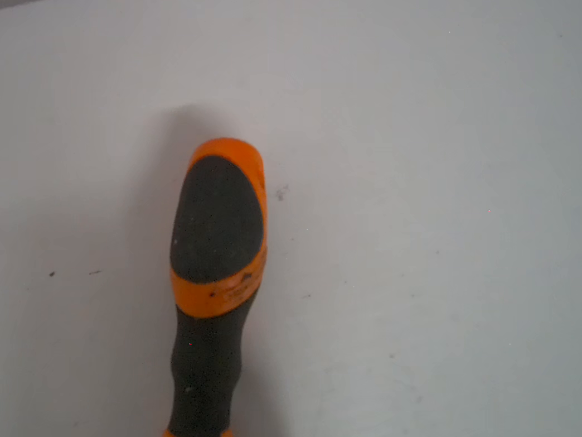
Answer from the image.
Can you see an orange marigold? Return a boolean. False
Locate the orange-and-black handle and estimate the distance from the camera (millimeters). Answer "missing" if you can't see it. [212, 300], 92 millimeters
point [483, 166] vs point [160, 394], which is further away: Point [483, 166].
